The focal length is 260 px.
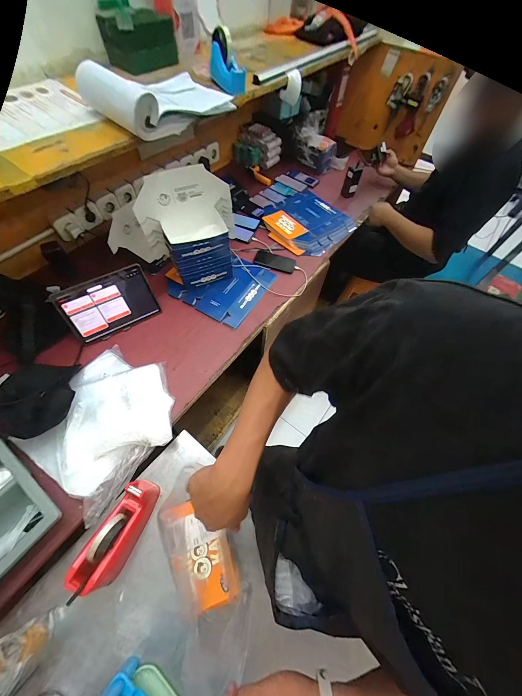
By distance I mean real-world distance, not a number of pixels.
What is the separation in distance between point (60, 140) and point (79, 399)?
2.033 ft

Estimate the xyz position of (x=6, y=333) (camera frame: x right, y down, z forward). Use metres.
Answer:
(-0.803, -0.045, 0.813)

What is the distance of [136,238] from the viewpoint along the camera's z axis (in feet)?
3.05

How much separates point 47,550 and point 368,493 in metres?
0.73

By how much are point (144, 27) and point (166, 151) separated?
1.228 feet

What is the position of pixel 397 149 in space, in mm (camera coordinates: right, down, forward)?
(851, -1235, 1606)

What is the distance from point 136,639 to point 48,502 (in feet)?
1.09

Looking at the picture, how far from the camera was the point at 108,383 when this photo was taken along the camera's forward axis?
28.25 inches

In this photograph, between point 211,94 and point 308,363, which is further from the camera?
point 211,94

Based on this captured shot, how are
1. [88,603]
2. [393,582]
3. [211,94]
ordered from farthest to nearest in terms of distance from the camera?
[211,94] → [88,603] → [393,582]

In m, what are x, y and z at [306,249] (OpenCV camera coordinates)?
(0.189, -0.415, 1.084)

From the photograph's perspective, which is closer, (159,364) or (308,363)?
(308,363)

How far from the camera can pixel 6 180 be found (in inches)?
19.80

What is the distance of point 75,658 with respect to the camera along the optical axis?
503 mm

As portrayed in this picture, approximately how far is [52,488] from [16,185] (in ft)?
2.13

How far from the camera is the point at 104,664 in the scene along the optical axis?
19.83 inches

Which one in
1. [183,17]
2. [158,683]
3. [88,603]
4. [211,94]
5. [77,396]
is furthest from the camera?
[183,17]

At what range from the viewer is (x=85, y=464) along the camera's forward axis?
617 millimetres

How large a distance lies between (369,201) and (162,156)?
101.4cm

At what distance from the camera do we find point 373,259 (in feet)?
4.34

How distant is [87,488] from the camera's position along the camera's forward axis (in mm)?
594

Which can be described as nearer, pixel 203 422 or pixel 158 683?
pixel 158 683

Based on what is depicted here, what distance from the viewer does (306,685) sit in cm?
28.3
